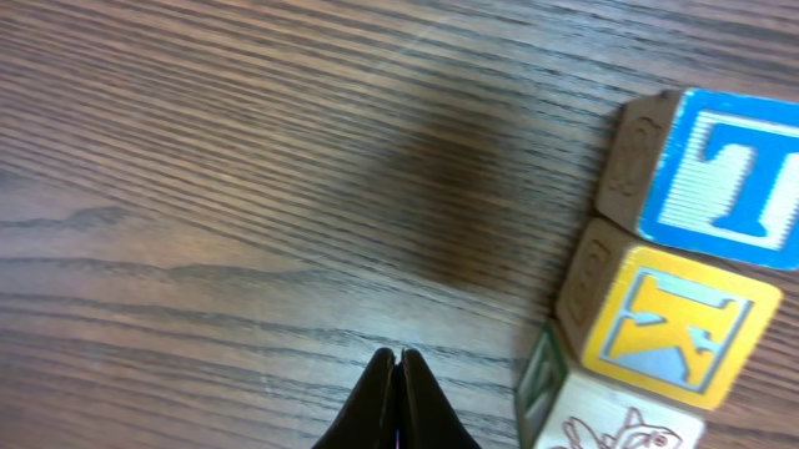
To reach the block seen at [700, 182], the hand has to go right.
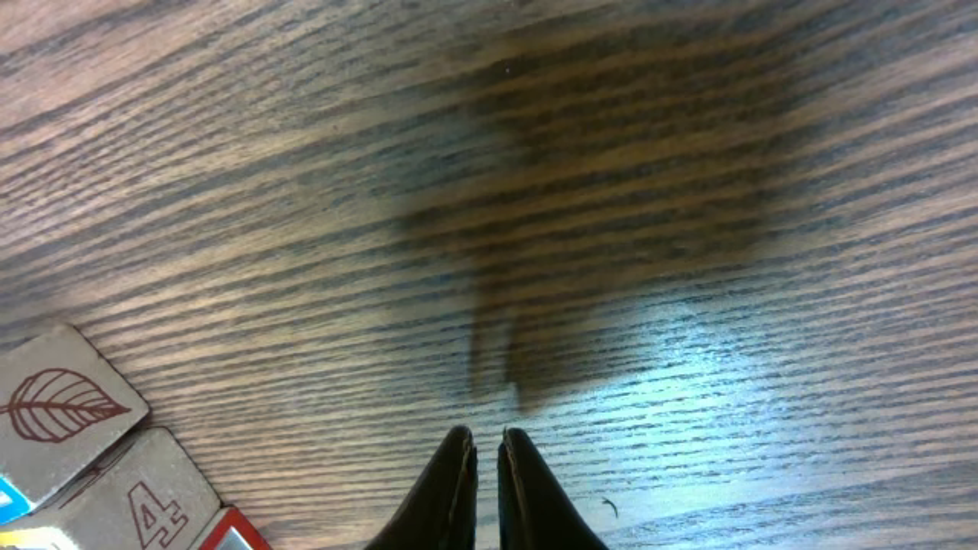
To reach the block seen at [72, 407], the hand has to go left.
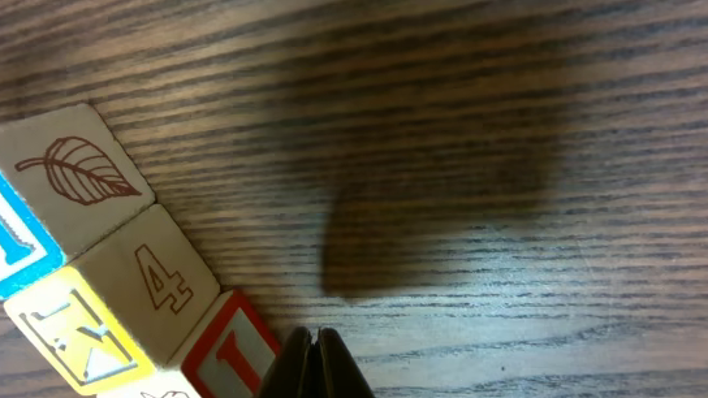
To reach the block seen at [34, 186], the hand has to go left.
